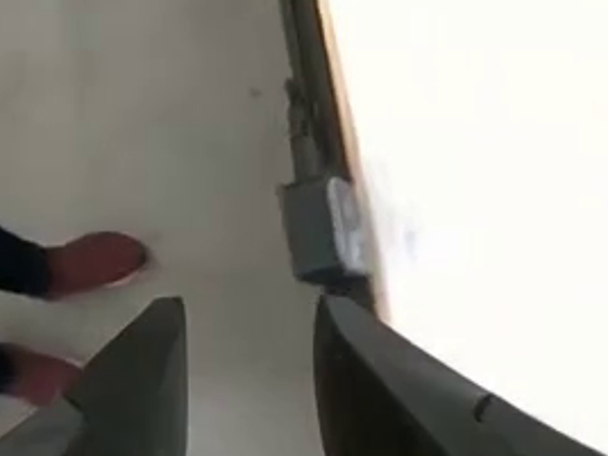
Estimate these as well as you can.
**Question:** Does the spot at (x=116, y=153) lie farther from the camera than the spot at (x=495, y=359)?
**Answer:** yep

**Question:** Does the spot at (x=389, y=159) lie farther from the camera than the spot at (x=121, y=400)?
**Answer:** yep

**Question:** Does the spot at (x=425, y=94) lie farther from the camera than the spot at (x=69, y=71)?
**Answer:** nope

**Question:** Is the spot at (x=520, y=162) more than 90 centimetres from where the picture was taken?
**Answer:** nope

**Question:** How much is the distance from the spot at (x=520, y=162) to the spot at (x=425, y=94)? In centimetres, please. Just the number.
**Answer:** 5.9

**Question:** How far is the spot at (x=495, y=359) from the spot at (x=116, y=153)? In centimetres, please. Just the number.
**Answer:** 115.7

